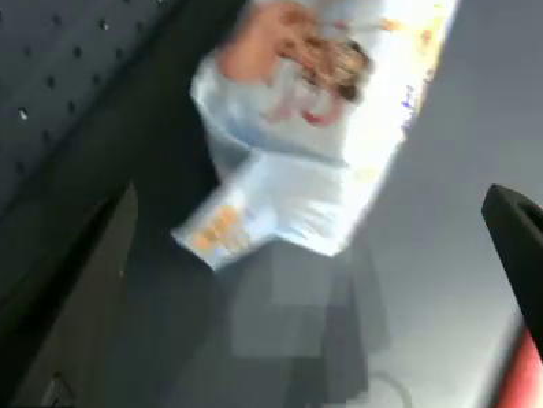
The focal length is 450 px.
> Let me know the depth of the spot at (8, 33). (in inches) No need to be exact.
10 in
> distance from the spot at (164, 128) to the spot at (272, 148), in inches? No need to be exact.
6 in
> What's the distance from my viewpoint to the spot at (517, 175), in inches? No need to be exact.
10 in
